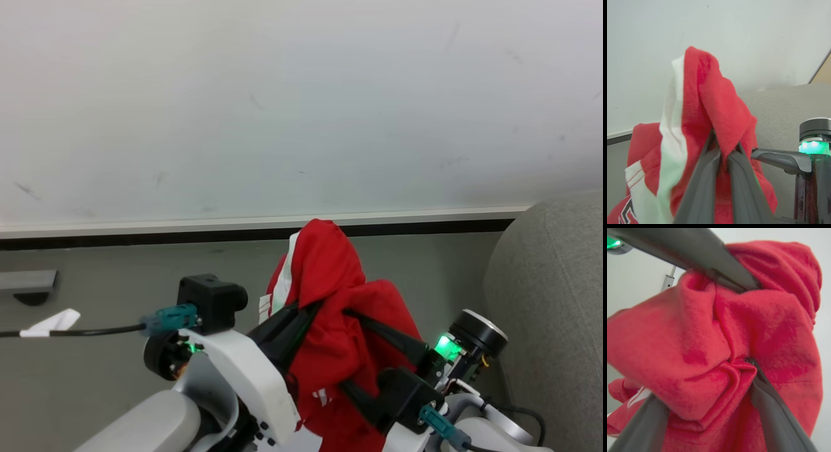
Looking through the camera, pixel (640, 275) is about 63.0 cm away.
Looking through the camera, pixel (828, 267) is about 49.9 cm away.
Looking through the camera, pixel (632, 267) is about 59.2 cm away.
Looking through the camera, pixel (824, 432) is about 50.4 cm away.
Looking through the camera, pixel (657, 286) is about 71.0 cm away.
